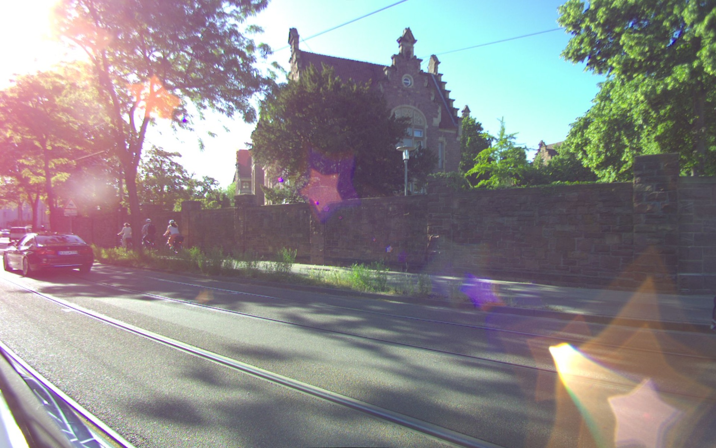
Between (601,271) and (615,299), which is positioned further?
(601,271)

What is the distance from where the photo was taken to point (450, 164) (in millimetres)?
37700

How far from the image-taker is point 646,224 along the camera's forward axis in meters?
7.63

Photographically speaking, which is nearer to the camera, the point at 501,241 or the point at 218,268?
the point at 501,241

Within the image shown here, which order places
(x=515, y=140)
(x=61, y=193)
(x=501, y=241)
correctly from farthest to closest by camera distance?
1. (x=515, y=140)
2. (x=61, y=193)
3. (x=501, y=241)

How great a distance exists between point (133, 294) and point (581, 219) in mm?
10635

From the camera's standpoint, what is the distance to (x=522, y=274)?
360 inches

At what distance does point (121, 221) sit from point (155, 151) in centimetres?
2284

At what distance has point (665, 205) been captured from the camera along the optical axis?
7.46 meters

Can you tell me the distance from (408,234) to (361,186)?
8.34 meters

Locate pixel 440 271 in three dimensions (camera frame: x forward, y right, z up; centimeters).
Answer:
(1048, 248, -135)

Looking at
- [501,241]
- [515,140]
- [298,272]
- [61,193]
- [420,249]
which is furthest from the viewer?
[515,140]

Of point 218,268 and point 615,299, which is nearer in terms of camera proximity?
point 615,299

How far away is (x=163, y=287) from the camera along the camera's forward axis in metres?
10.2

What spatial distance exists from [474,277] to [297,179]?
1755cm

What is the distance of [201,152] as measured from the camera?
19794mm

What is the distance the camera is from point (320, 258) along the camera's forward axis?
13.3 m

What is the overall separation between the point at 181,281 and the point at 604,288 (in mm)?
11144

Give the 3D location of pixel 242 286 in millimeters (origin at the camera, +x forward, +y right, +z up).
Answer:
(10028, -2960, -1677)

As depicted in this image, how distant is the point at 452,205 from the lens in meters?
10.3

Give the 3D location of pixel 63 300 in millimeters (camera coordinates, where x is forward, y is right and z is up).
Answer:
(8057, -6258, -1632)

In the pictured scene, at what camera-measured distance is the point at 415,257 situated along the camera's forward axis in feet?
36.2

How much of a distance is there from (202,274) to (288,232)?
3.76 meters
